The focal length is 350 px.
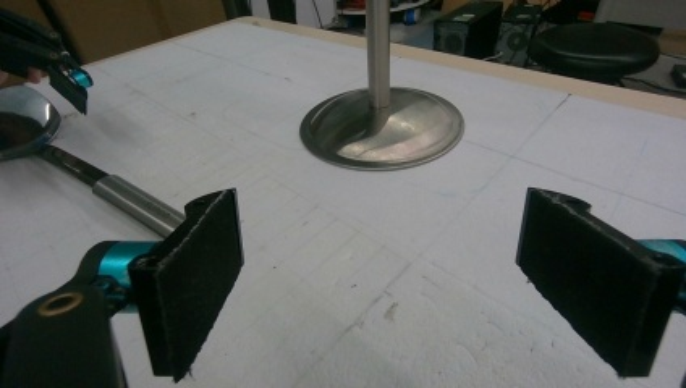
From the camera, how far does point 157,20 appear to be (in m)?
1.360

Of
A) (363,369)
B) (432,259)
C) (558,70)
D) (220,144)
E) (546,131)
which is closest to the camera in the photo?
(363,369)

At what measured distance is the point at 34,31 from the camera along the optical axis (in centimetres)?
29.3

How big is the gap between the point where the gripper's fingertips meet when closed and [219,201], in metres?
0.046

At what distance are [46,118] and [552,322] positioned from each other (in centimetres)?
48.5

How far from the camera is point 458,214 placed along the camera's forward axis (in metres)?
0.224

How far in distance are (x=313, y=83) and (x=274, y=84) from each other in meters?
0.048

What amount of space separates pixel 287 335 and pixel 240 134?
213 mm

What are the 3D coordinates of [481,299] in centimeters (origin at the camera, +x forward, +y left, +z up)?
(17.6, -7.0, -5.3)

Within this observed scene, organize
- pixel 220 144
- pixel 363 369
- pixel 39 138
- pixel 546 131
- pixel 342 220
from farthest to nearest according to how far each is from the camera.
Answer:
pixel 39 138 → pixel 220 144 → pixel 546 131 → pixel 342 220 → pixel 363 369

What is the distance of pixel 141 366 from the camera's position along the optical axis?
16.7 cm

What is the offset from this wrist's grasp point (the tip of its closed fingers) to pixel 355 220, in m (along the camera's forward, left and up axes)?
(0.116, 0.001, -0.011)

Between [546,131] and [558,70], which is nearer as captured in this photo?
[546,131]

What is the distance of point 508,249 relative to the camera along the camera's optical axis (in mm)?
198

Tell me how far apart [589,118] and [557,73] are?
31.41 inches

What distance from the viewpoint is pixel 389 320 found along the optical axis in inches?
6.79

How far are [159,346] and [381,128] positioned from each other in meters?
0.253

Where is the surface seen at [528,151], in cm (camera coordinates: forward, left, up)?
(26.7, -14.2, 3.2)

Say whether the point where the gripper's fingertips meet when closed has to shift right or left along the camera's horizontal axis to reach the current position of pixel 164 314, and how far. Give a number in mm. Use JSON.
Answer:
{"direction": "left", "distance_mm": 43}

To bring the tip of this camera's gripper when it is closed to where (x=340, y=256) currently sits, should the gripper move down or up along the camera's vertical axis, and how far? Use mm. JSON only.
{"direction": "down", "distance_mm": 30}

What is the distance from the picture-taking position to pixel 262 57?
1.637 ft

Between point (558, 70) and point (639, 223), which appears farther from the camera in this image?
point (558, 70)

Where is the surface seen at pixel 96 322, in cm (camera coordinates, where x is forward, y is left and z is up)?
(5.4, 3.8, -2.0)

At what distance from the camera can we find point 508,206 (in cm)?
22.4

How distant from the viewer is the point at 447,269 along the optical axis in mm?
192

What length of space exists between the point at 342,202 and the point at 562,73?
967 millimetres

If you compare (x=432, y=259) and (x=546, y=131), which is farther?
(x=546, y=131)
